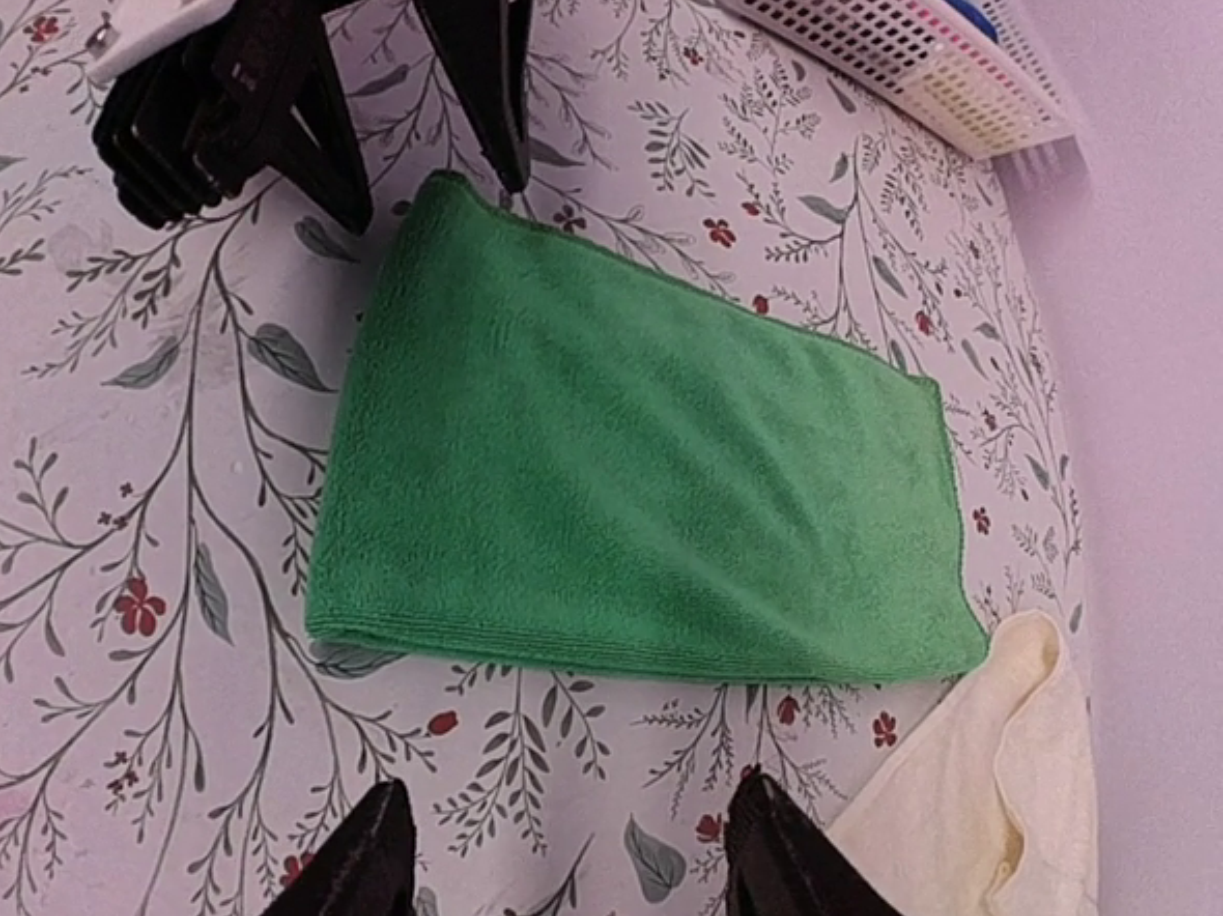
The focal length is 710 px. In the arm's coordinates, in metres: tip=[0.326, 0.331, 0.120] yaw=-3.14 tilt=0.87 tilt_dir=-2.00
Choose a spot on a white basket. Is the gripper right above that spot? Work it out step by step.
White basket: at (857, 11)
Where the gripper would land: (401, 747)
Gap right in the image ≈ 0.229 m
Gap up in the image ≈ 0.383 m
Image right, in the arm's axes = (cos(yaw), sin(yaw)) = (cos(-3.14), sin(-3.14)) = (-1.000, -0.002)
Image up, in the arm's axes = (-sin(yaw), cos(yaw)) = (0.002, -1.000)
Move = gap right * image right + gap up * image up = 0.229 * (-1.000, -0.002) + 0.383 * (0.002, -1.000) = (-0.228, -0.383) m
Target = tip + move = (0.326, 0.331) + (-0.228, -0.383) = (0.098, -0.052) m
Distance to move = sqrt((-0.228)^2 + (-0.383)^2) = 0.446 m
Lined up (within 0.02 m)? 0.446 >= 0.02, so no
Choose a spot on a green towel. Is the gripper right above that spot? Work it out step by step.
Green towel: at (604, 471)
Where the gripper would land: (401, 747)
Gap right in the image ≈ 0.060 m
Gap up in the image ≈ 0.086 m
Image right, in the arm's axes = (cos(yaw), sin(yaw)) = (cos(-3.14), sin(-3.14)) = (-1.000, -0.002)
Image up, in the arm's axes = (-sin(yaw), cos(yaw)) = (0.002, -1.000)
Move = gap right * image right + gap up * image up = 0.060 * (-1.000, -0.002) + 0.086 * (0.002, -1.000) = (-0.060, -0.086) m
Target = tip + move = (0.326, 0.331) + (-0.060, -0.086) = (0.266, 0.245) m
Distance to move = sqrt((-0.060)^2 + (-0.086)^2) = 0.105 m
Lined up (within 0.02 m)? 0.105 >= 0.02, so no
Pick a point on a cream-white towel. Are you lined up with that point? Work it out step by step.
Cream-white towel: at (971, 829)
Where the gripper would land: (401, 747)
Gap right in the image ≈ 0.269 m
Gap up in the image ≈ -0.073 m
Image right, in the arm's axes = (cos(yaw), sin(yaw)) = (cos(-3.14), sin(-3.14)) = (-1.000, -0.002)
Image up, in the arm's axes = (-sin(yaw), cos(yaw)) = (0.002, -1.000)
Move = gap right * image right + gap up * image up = 0.269 * (-1.000, -0.002) + (-0.073) * (0.002, -1.000) = (-0.269, 0.072) m
Target = tip + move = (0.326, 0.331) + (-0.269, 0.072) = (0.057, 0.403) m
Distance to move = sqrt((-0.269)^2 + 0.072^2) = 0.278 m
Lined up (within 0.02 m)? 0.278 >= 0.02, so no
